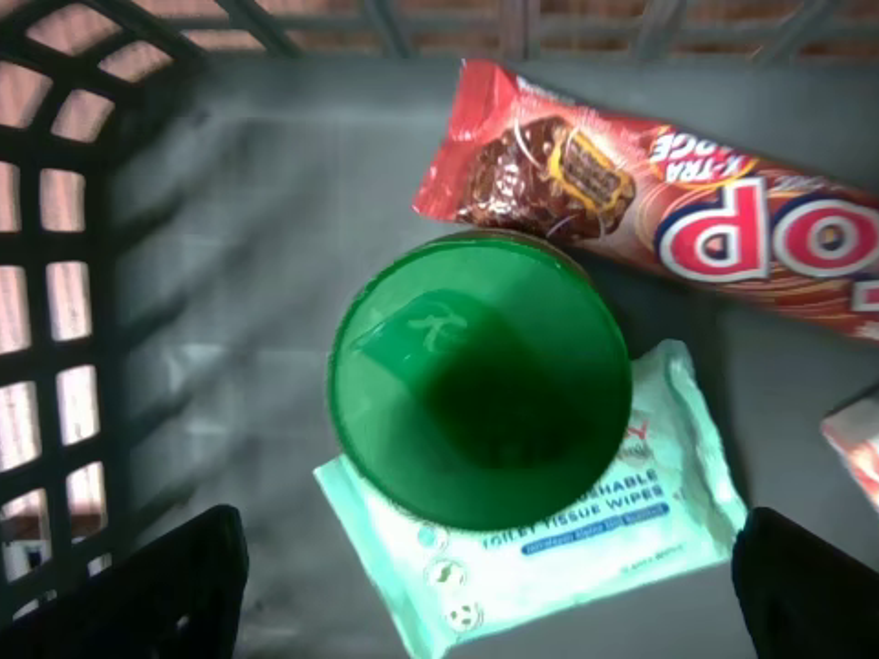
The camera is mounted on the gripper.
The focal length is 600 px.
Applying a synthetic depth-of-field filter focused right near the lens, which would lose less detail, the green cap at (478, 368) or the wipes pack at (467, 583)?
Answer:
the green cap
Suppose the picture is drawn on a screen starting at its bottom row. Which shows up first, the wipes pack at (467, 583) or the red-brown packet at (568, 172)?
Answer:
the wipes pack
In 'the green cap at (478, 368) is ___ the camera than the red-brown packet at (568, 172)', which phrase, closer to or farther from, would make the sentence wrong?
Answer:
farther from
